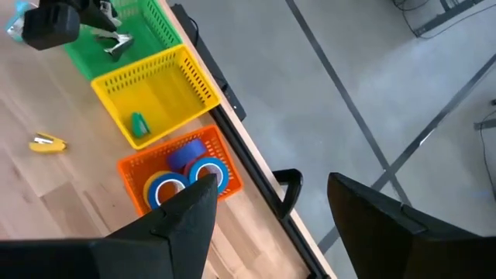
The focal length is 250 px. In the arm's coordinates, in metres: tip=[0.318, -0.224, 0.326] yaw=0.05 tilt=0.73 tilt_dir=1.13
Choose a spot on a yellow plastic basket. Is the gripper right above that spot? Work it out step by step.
Yellow plastic basket: at (159, 87)
Going straight down, the gripper lands at: (179, 201)
Gap right in the picture ≈ -0.050 m
Gap up in the picture ≈ 0.187 m
Picture right, in the arm's axes = (cos(yaw), sin(yaw)) = (cos(0.05), sin(0.05)) = (0.999, 0.050)
Picture up, in the arm's axes = (-sin(yaw), cos(yaw)) = (-0.050, 0.999)
Move = gap right · picture right + gap up · picture up = -0.050 · (0.999, 0.050) + 0.187 · (-0.050, 0.999) = (-0.059, 0.184) m
New position = tip + move = (0.318, -0.224) + (-0.059, 0.184) = (0.259, -0.040) m
Distance to move = √((-0.059)² + 0.184²) = 0.193 m
Lined up (within 0.02 m)? 0.193 ≥ 0.02, so no
